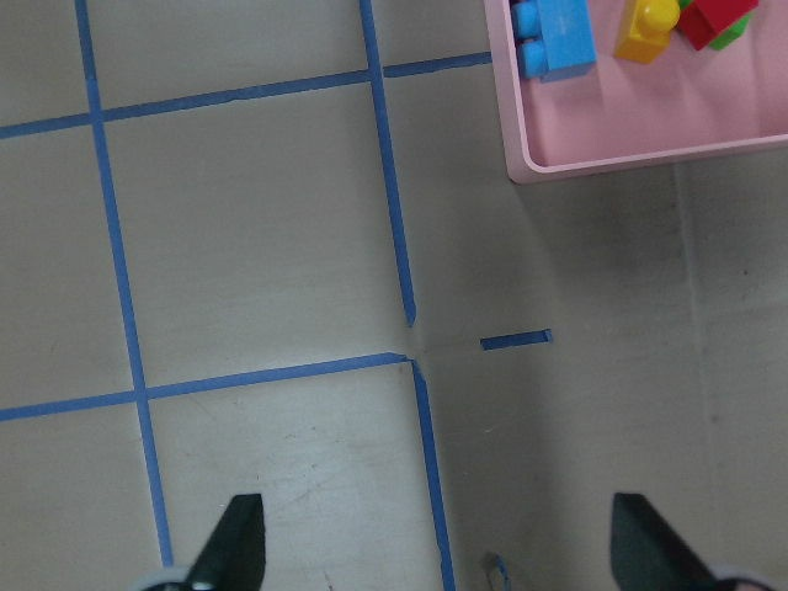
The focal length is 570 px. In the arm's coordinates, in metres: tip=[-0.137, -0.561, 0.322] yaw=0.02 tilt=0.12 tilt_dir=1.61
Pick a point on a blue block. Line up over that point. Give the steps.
Blue block: pixel (554, 27)
Where the gripper would land: (416, 369)
Gap right in the image ≈ 0.111 m
Gap up in the image ≈ 0.267 m
Image right, in the arm's axes = (cos(yaw), sin(yaw)) = (cos(0.02), sin(0.02)) = (1.000, 0.020)
Image up, in the arm's axes = (-sin(yaw), cos(yaw)) = (-0.020, 1.000)
Move = gap right × image right + gap up × image up = 0.111 × (1.000, 0.020) + 0.267 × (-0.020, 1.000) = (0.106, 0.269) m
New position = tip + move = (-0.137, -0.561) + (0.106, 0.269) = (-0.031, -0.292) m
Distance to move = √(0.106² + 0.269²) = 0.289 m
Lined up before the move (within 0.02 m)? 0.289 ≥ 0.02, so no
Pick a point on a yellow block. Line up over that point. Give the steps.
Yellow block: pixel (649, 21)
Where the gripper would land: (416, 369)
Gap right in the image ≈ 0.175 m
Gap up in the image ≈ 0.261 m
Image right, in the arm's axes = (cos(yaw), sin(yaw)) = (cos(0.02), sin(0.02)) = (1.000, 0.020)
Image up, in the arm's axes = (-sin(yaw), cos(yaw)) = (-0.020, 1.000)
Move = gap right × image right + gap up × image up = 0.175 × (1.000, 0.020) + 0.261 × (-0.020, 1.000) = (0.170, 0.265) m
New position = tip + move = (-0.137, -0.561) + (0.170, 0.265) = (0.033, -0.296) m
Distance to move = √(0.170² + 0.265²) = 0.315 m
Lined up before the move (within 0.02 m)? 0.315 ≥ 0.02, so no
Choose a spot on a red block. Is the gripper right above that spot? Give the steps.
Red block: pixel (704, 21)
Where the gripper would land: (416, 369)
Gap right in the image ≈ 0.219 m
Gap up in the image ≈ 0.263 m
Image right, in the arm's axes = (cos(yaw), sin(yaw)) = (cos(0.02), sin(0.02)) = (1.000, 0.020)
Image up, in the arm's axes = (-sin(yaw), cos(yaw)) = (-0.020, 1.000)
Move = gap right × image right + gap up × image up = 0.219 × (1.000, 0.020) + 0.263 × (-0.020, 1.000) = (0.214, 0.267) m
New position = tip + move = (-0.137, -0.561) + (0.214, 0.267) = (0.077, -0.294) m
Distance to move = √(0.214² + 0.267²) = 0.342 m
Lined up (within 0.02 m)? 0.342 ≥ 0.02, so no
